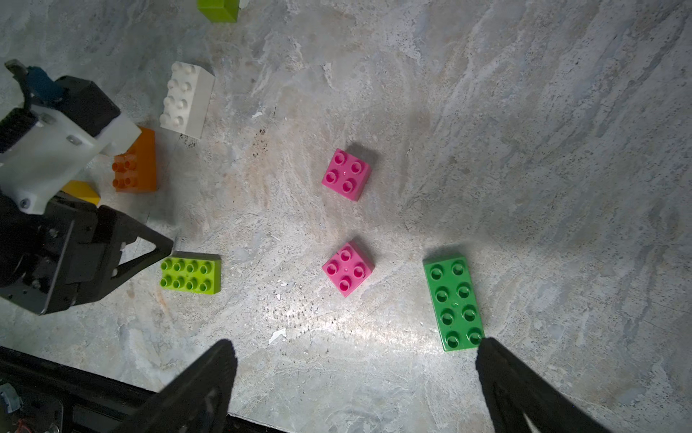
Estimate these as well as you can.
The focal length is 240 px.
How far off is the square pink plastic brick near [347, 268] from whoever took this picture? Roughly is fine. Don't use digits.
Two hundred three millimetres.

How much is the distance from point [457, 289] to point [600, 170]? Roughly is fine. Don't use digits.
One hundred thirty-nine millimetres.

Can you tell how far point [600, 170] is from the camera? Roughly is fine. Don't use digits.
One hundred eighty-six millimetres.

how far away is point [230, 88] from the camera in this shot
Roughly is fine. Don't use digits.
Two hundred fifty millimetres.

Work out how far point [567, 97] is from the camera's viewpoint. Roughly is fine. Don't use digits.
One hundred ninety-two millimetres.

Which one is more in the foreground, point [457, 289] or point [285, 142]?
Point [457, 289].

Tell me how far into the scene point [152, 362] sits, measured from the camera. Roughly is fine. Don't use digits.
Two hundred fifty-eight millimetres.

